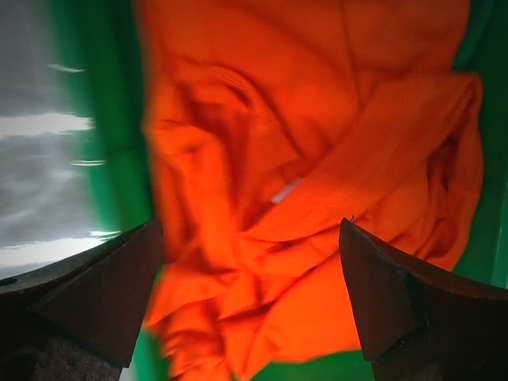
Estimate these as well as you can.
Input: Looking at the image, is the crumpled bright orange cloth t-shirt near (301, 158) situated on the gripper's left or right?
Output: Right.
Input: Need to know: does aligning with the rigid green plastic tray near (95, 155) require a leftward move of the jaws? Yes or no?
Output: Yes.
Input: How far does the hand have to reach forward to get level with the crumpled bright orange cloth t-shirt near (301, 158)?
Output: 6.5 centimetres.
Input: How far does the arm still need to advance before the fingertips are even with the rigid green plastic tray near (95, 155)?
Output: 3.0 centimetres.
